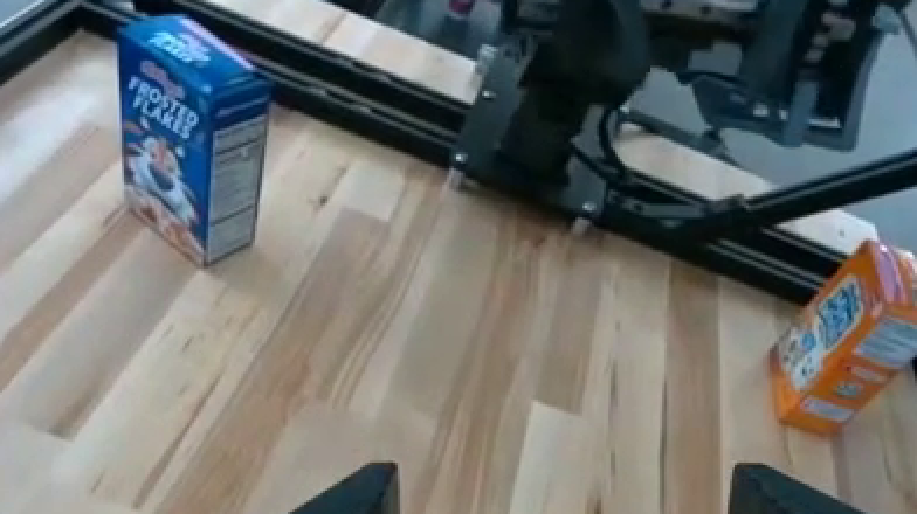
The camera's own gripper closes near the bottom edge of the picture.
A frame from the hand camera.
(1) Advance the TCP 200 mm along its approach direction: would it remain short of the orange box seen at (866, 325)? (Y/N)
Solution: Y.
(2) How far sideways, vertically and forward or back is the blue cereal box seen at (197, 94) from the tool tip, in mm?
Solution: Left by 170 mm / up by 56 mm / forward by 316 mm.
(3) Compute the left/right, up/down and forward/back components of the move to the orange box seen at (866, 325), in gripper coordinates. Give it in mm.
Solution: Right by 216 mm / down by 81 mm / forward by 359 mm.
